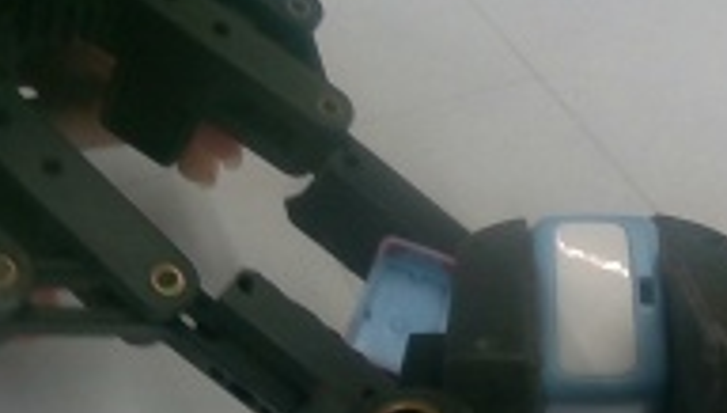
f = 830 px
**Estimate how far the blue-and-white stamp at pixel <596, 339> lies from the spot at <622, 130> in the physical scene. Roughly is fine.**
Around 19 cm.

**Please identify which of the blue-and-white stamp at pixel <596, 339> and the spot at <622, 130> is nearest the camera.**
The blue-and-white stamp at pixel <596, 339>.

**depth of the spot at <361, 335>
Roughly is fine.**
Around 15 cm.

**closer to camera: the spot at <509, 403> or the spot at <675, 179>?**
The spot at <509, 403>.

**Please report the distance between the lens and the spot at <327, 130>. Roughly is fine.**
Around 16 cm.

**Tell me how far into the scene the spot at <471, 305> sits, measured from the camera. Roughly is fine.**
Around 8 cm.

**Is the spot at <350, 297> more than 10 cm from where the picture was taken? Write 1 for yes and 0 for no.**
1

